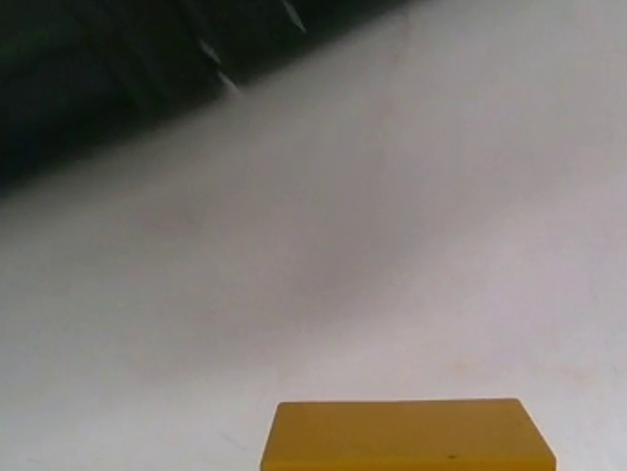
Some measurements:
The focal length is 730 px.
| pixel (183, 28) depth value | 12.5 centimeters |
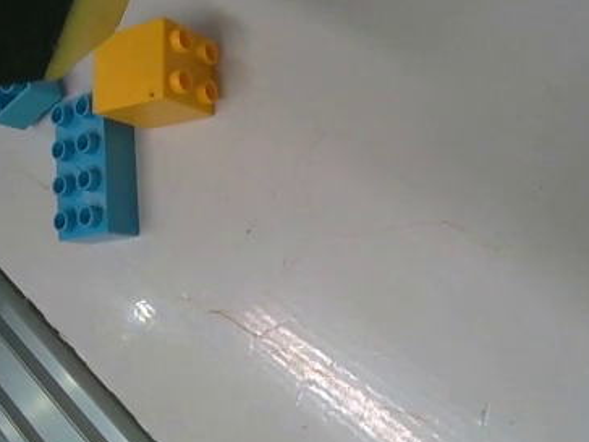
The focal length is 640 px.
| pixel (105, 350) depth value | 28.6 centimeters |
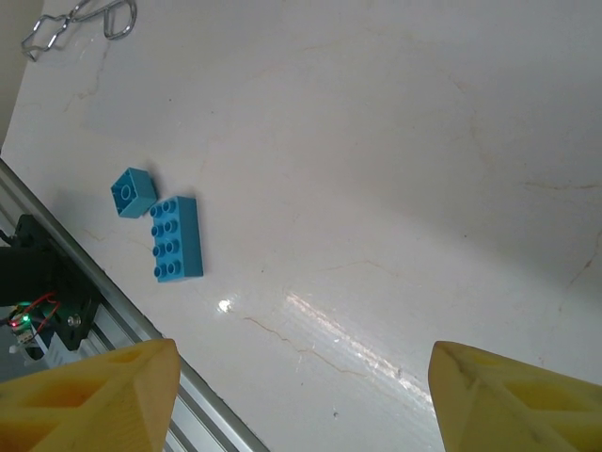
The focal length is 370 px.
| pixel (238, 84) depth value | 28.6 centimeters |
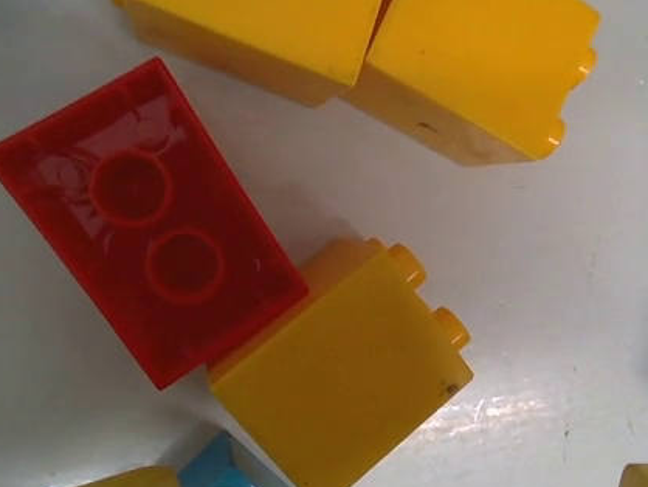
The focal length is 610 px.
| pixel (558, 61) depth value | 11.2 centimeters |
